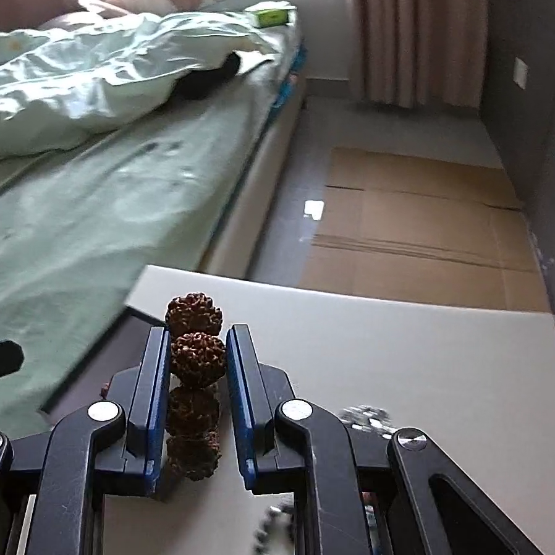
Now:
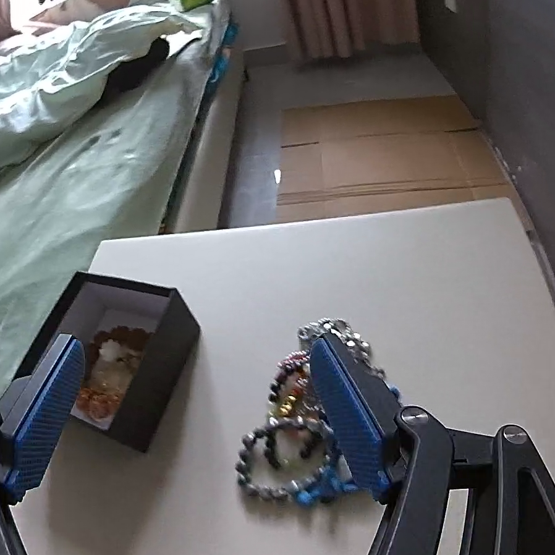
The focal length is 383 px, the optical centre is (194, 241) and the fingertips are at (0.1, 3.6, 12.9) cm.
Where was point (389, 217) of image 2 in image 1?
[436, 311]
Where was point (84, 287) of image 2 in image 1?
[130, 321]
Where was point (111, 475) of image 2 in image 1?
[126, 515]
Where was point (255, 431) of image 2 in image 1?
[282, 506]
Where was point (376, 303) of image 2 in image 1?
[410, 394]
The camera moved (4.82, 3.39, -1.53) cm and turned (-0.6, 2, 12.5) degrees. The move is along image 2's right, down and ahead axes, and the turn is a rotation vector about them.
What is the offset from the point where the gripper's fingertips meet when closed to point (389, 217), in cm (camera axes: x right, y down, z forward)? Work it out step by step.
In image 1: (436, 311)
Lens distortion: too large to triangulate
Depth: about 31.5 cm
Right of the camera: about 17.8 cm
Down from the camera: about -2.2 cm
Offset = (right, down, depth) - fingertips = (17.8, -2.2, 31.5) - (0.1, 3.6, 12.9) = (17.7, -5.8, 18.6) cm
If I closed now, would that point be between the fingertips? no
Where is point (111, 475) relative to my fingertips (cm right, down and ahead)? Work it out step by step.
In image 1: (126, 515)
Lens distortion: too large to triangulate
Depth: about 24.3 cm
Right of the camera: about -6.2 cm
Down from the camera: about 17.5 cm
Offset = (right, down, depth) - fingertips = (-6.2, 17.5, 24.3) - (0.1, 3.6, 12.9) = (-6.3, 13.9, 11.4) cm
If I closed now, would that point be between the fingertips? no
